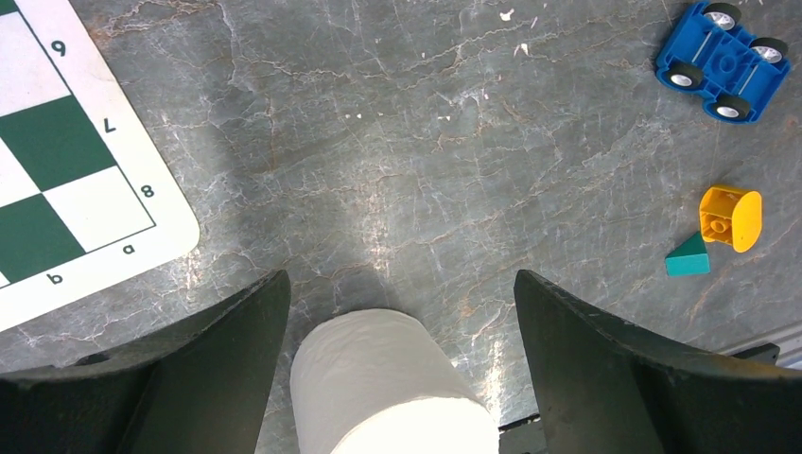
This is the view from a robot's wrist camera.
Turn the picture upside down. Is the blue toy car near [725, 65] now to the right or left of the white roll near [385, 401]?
left
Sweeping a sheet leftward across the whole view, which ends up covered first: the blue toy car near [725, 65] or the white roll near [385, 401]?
the blue toy car
